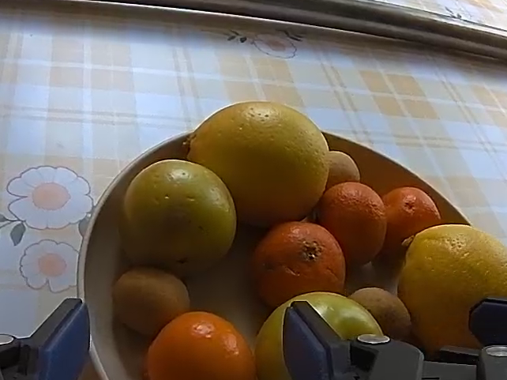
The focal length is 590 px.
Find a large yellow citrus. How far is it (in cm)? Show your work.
Position in the image: (266, 150)
Edges: (225, 107), (309, 211)
Span in pixels = √((309 - 225)² + (211 - 107)²) = 134 px
Real span ≈ 5.7 cm
Depth = focal length · real span / span in pixels = 590 · 5.7 / 134 = 25.1 cm
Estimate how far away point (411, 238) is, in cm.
25.8
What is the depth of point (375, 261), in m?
0.268
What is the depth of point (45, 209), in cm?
26.1
